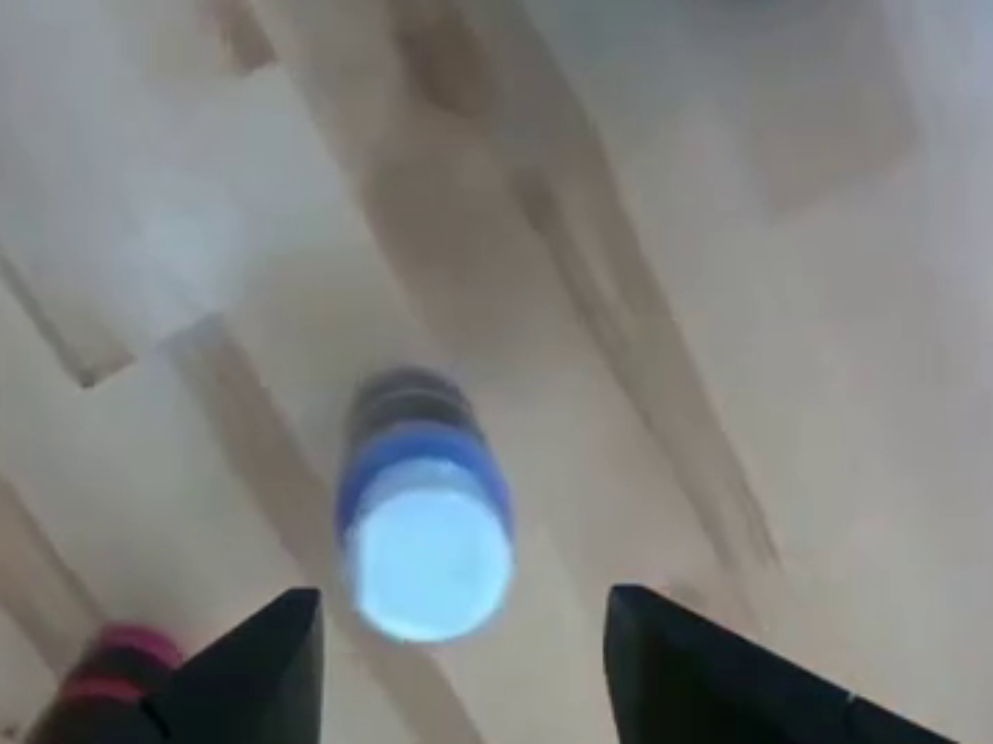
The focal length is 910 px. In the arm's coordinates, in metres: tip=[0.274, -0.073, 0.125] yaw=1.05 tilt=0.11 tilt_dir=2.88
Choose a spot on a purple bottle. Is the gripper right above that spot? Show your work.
Purple bottle: at (424, 515)
Going straight down, the gripper lands at: (470, 537)
Gap right in the image ~ -0.008 m
Gap up in the image ~ 0.004 m
Image right, in the arm's axes = (cos(yaw), sin(yaw)) = (cos(1.05), sin(1.05)) = (0.498, 0.867)
Image up, in the arm's axes = (-sin(yaw), cos(yaw)) = (-0.867, 0.498)
Move = gap right * image right + gap up * image up = -0.008 * (0.498, 0.867) + 0.004 * (-0.867, 0.498) = (-0.007, -0.005) m
Goal = tip + move = (0.274, -0.073) + (-0.007, -0.005) = (0.267, -0.078) m
Distance to move = sqrt((-0.007)**2 + (-0.005)**2) = 0.009 m
Lined up (within 0.02 m)? 0.009 < 0.02, so yes
